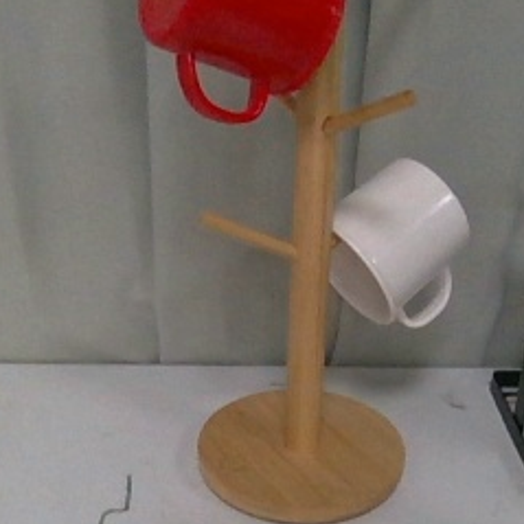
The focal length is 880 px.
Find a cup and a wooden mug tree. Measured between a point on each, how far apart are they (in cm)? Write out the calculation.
Cup: at (400, 226), depth ~ 46.9 cm
Wooden mug tree: at (297, 452), depth ~ 53.0 cm
Gap in the image plane ~ 13.7 cm
Depth gap = 53.0 - 46.9 = 6.1 cm
Distance = sqrt(gap in the image plane**2 + depth gap**2) = sqrt(13.7**2 + 6.1**2) = 15.0 cm
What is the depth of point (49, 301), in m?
0.598
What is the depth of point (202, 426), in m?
0.576
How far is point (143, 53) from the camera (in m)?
0.497
